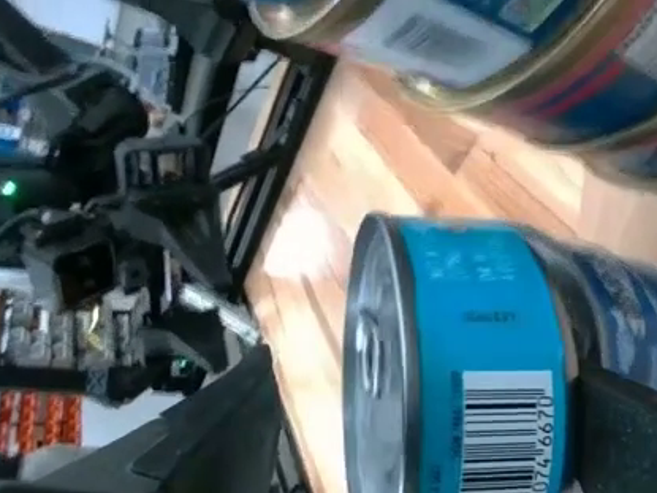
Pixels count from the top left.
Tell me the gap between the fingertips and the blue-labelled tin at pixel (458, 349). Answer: Something like 1.8 centimeters.
